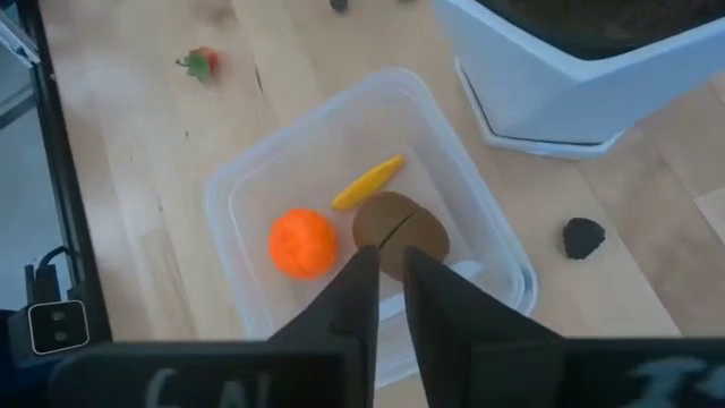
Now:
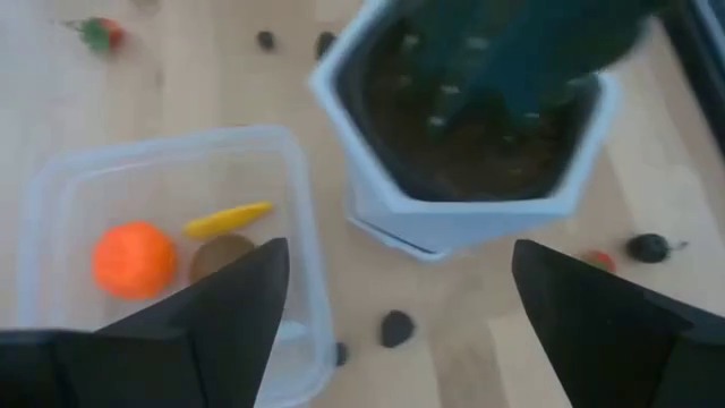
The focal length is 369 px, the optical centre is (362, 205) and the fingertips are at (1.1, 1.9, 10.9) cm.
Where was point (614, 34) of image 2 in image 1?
out of view
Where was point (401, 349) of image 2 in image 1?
[595, 257]
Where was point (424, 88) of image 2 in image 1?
out of view
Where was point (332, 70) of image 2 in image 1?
out of view
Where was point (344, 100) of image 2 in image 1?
out of view
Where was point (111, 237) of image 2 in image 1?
[277, 229]
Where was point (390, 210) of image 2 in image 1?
[571, 81]
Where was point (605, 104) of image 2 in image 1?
out of view
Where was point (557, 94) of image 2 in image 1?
out of view
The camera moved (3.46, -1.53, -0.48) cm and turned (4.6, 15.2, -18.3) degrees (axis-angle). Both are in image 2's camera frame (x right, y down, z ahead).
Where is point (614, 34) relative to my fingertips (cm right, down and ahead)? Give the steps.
Match in image 1: out of view, so can't triangulate
Depth ≈ 10.3 cm
Right of the camera = (x - centre x) × depth / focal length = (614 - 362) × 10.3 / 369 = 7.0 cm
Down from the camera = (y - centre y) × depth / focal length = (34 - 205) × 10.3 / 369 = -4.8 cm
From the fingertips = (right, down, depth) - fingertips = (7.0, -4.8, 10.3) - (1.1, 1.9, 10.9) = (5.9, -6.7, -0.6) cm
If I closed now, would that point be between the fingertips? no
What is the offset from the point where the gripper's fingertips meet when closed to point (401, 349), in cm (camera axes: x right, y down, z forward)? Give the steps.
Match in image 1: (595, 257)
Lens distortion: small
Corrected for the turn = (595, 257) rotated by (-4.6, -15.2, 18.3) degrees = (451, 330)
Shift in x = 451 - 401 = 50 px
Pixels from centre = 451 - 362 = 89 px
Depth = (focal length × move right - pixels from centre × move ahead) / shift = (369 × 3.46 - 89 × (-0.48)) / 50 = (1276.74 - (-42.72)) / 50 = 1319.46 / 50 = 26.4 cm
Right of the camera = (x - centre x) × depth / focal length = (401 - 362) × 26.4 / 369 = 2.8 cm
Down from the camera = (y - centre y) × depth / focal length = (349 - 205) × 26.4 / 369 = 10.3 cm
From the fingertips = (right, down, depth) - fingertips = (2.8, 10.3, 26.4) - (1.1, 1.9, 10.9) = (1.7, 8.4, 15.5) cm
If I closed now, would that point be between the fingertips? no
